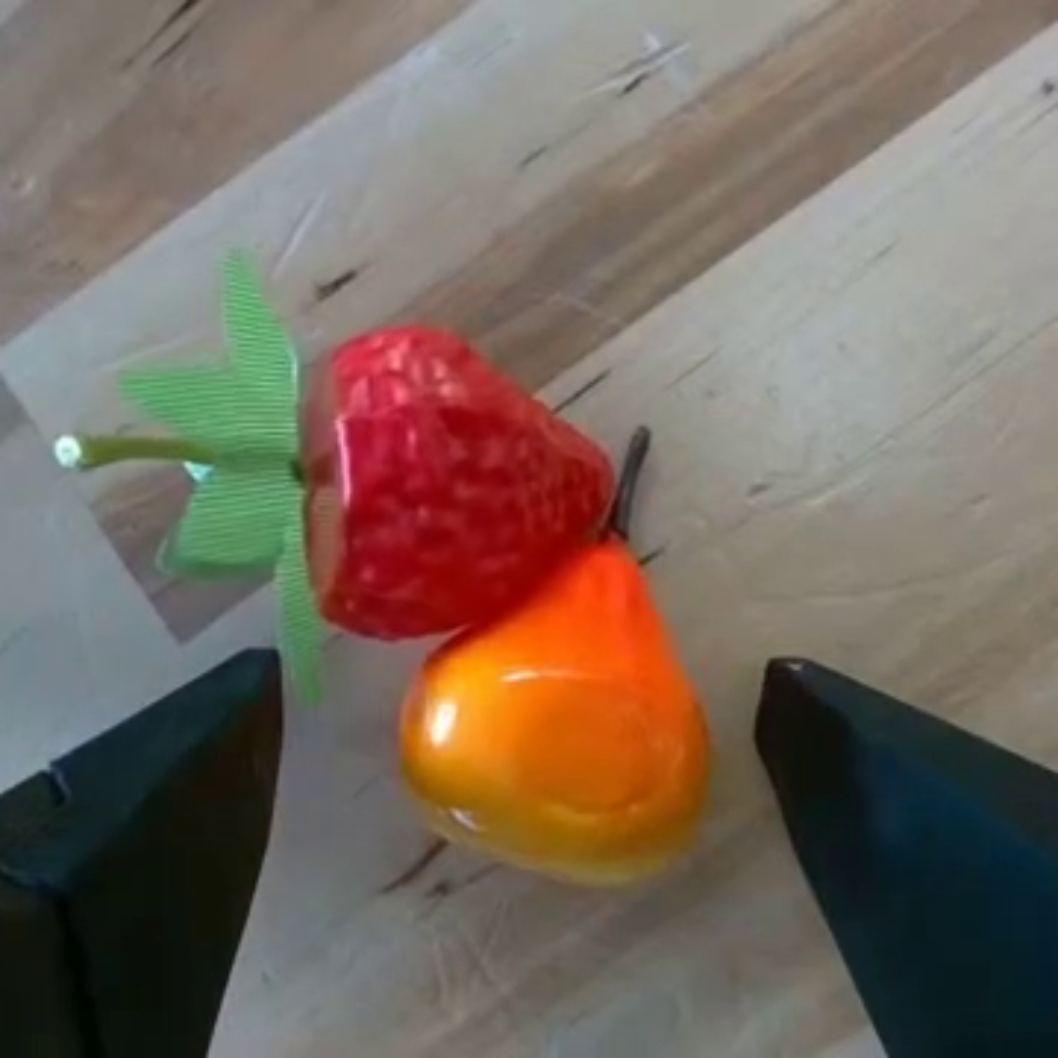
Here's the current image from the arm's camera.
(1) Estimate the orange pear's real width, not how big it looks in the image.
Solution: 1.1 inches.
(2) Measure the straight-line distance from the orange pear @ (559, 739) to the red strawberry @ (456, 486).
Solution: 1.0 inches.
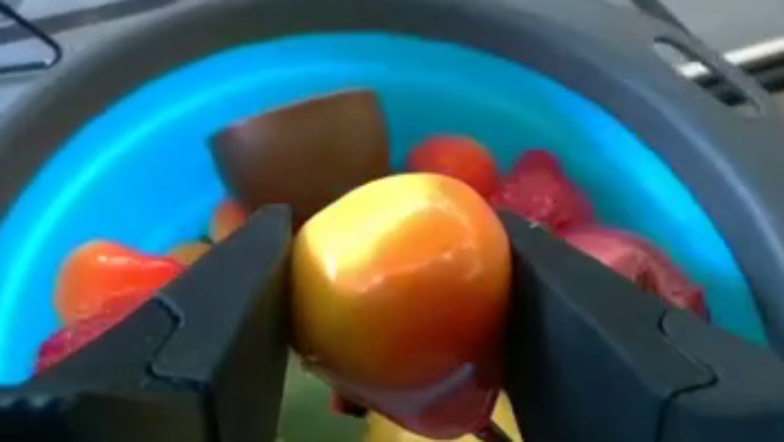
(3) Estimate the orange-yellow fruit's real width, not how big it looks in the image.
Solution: 1.0 inches.
